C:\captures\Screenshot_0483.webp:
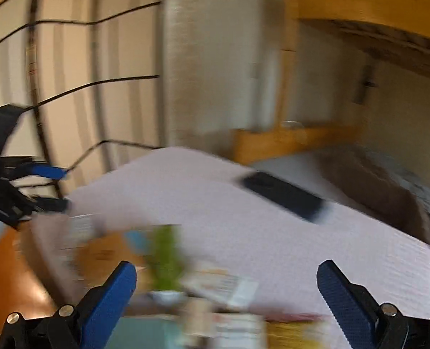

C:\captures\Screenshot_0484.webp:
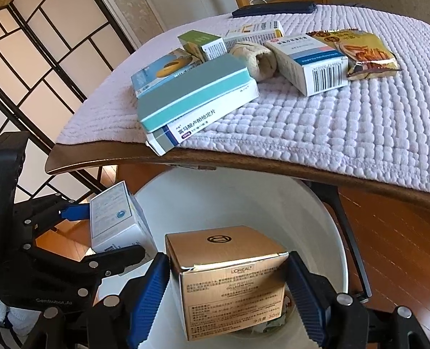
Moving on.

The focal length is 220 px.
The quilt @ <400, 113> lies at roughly 0.13 m from the camera.
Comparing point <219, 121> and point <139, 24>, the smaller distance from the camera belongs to point <219, 121>.
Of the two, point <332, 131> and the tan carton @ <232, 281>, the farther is point <332, 131>.
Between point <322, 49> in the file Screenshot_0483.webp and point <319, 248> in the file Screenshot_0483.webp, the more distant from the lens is point <322, 49> in the file Screenshot_0483.webp.
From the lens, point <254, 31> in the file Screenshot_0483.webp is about 1.37 m away.
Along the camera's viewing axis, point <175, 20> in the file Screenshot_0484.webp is 1.32 m out.
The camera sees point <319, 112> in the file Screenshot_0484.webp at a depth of 0.15 m.
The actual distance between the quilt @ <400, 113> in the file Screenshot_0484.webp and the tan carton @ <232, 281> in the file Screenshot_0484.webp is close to 0.17 m.
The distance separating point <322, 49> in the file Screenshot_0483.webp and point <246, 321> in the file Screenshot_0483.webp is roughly 2.20 m.
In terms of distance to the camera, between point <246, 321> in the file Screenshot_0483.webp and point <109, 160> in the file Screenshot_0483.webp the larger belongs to point <109, 160> in the file Screenshot_0483.webp.
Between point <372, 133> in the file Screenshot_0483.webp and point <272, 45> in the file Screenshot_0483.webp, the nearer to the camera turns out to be point <272, 45> in the file Screenshot_0483.webp.
